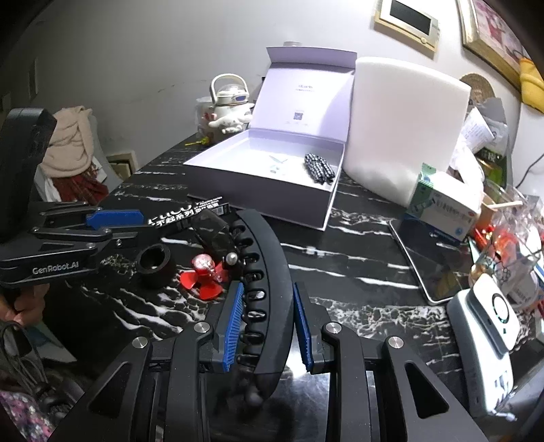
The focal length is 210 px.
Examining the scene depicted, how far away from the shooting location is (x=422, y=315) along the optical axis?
165mm

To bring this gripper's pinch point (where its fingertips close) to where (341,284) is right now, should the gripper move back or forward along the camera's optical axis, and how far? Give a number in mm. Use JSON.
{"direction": "forward", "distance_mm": 73}

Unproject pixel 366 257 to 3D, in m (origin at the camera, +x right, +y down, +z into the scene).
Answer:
(0.118, 0.030, 0.230)

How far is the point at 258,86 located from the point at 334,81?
1.022 feet

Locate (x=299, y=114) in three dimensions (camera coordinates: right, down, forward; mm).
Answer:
(69, -257, 404)

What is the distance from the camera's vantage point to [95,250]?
0.094 m

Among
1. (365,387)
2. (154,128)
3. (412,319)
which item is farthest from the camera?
(154,128)

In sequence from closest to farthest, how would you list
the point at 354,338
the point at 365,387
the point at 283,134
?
the point at 365,387 → the point at 354,338 → the point at 283,134

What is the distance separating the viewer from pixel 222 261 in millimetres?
196

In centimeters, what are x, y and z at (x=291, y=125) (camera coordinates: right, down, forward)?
(5.1, -23.1, 41.0)

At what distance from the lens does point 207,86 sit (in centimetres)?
60.5

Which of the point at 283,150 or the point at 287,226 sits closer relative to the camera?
the point at 287,226

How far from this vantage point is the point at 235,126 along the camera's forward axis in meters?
0.427

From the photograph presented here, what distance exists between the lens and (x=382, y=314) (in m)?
0.172

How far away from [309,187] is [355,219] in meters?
0.100

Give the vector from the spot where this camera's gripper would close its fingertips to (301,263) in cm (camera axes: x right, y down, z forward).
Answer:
(3.5, -0.3, 9.5)

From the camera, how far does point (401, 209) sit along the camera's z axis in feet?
1.023

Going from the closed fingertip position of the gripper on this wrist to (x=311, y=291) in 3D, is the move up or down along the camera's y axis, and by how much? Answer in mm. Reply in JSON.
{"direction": "down", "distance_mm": 22}

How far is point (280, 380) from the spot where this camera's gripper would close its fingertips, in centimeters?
7.9

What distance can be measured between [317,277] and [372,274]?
6.6 centimetres

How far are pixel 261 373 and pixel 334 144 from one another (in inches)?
16.41

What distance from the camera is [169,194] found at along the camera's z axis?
0.334 metres

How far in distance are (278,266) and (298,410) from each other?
11.5 centimetres

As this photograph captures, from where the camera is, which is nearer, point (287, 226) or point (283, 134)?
point (287, 226)

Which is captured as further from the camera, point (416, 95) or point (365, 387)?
point (416, 95)

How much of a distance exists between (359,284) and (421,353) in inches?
4.08

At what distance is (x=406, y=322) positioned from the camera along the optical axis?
0.162m
